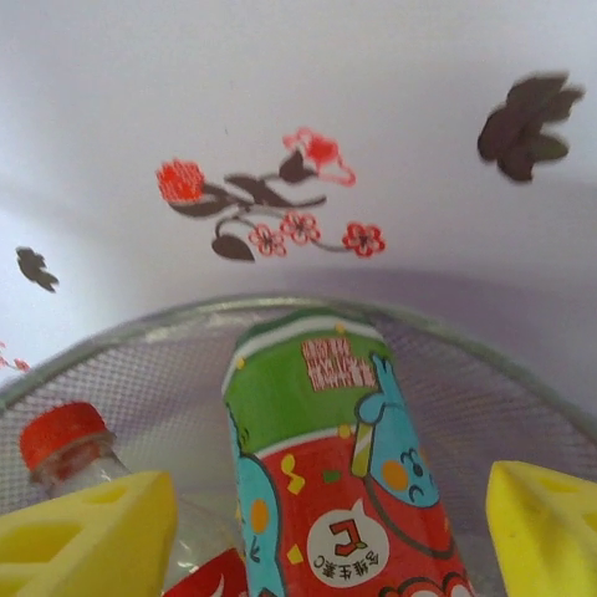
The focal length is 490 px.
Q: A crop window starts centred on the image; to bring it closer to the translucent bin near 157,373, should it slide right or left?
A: left
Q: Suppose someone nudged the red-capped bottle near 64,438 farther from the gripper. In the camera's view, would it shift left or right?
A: left
